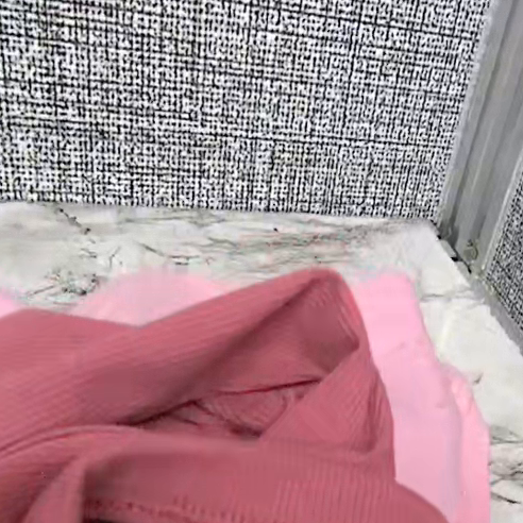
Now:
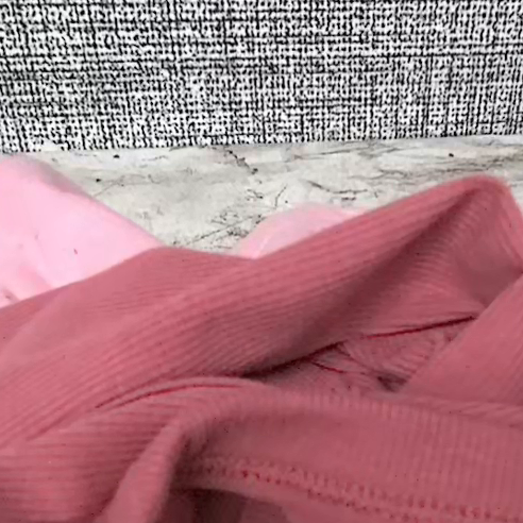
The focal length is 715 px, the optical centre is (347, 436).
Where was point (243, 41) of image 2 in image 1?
[74, 106]
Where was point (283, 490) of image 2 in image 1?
[163, 520]
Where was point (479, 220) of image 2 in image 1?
[321, 302]
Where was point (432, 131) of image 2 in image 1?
[256, 205]
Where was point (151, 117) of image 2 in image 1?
out of view
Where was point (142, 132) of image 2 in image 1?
out of view
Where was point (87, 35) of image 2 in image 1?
out of view
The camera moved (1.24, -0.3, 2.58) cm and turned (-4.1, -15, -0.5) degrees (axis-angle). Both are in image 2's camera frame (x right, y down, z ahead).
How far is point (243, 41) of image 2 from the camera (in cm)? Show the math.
Match in image 1: (74, 106)
Lens distortion: small, but non-square pixels can throw off triangulation
Depth ~ 40.2 cm
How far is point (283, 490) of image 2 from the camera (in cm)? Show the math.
Match in image 1: (163, 520)
Lens distortion: small, but non-square pixels can throw off triangulation
Depth ~ 11.5 cm
